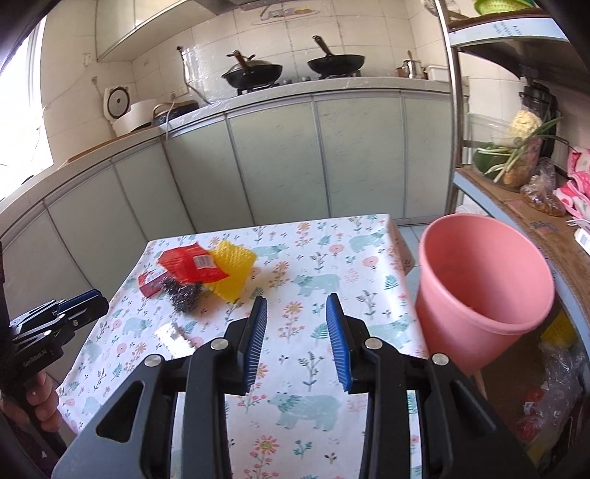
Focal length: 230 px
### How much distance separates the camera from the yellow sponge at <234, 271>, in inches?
11.6 inches

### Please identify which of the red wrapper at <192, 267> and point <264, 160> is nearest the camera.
The red wrapper at <192, 267>

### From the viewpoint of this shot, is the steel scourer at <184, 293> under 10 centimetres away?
No

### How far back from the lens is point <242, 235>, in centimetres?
41.6 centimetres

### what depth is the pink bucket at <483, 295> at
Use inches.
12.4 inches

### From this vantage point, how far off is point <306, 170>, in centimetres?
101.0 centimetres

